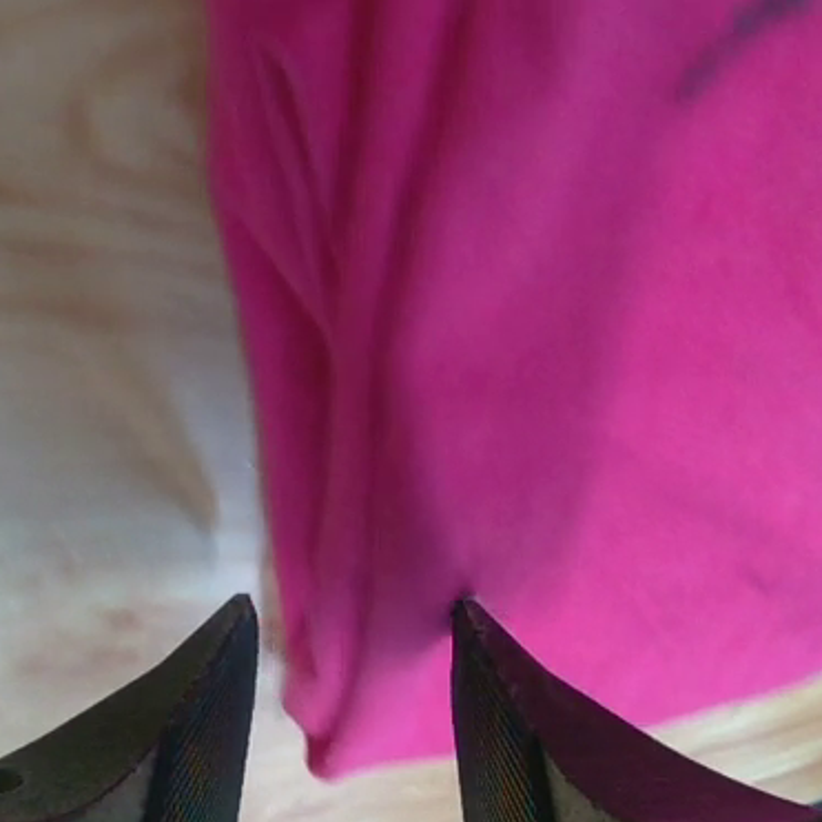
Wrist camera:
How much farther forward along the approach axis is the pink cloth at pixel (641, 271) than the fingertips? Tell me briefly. The pink cloth at pixel (641, 271): 17 mm.
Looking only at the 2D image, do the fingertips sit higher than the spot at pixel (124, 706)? Yes.
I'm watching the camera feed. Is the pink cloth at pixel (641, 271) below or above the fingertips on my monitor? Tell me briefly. In the image, the pink cloth at pixel (641, 271) is above the fingertips.
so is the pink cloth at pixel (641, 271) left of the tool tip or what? no
